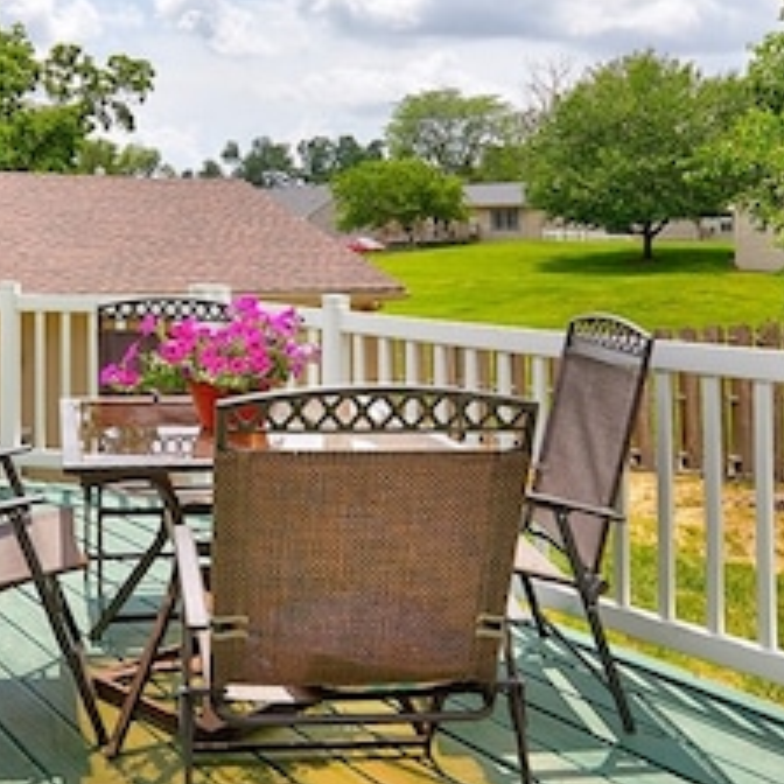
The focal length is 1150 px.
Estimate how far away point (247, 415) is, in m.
3.395
